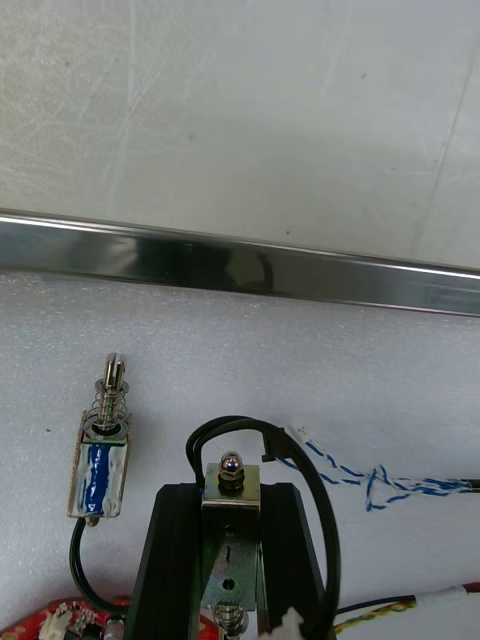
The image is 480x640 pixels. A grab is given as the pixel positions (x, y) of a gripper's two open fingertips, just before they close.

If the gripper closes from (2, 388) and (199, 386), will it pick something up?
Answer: No

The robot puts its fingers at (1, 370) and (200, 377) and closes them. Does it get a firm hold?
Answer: No

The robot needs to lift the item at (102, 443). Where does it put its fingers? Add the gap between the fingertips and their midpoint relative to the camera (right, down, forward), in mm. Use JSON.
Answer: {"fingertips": [[40, 443], [164, 452]], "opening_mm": 39, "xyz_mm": [-41, 45, 128]}

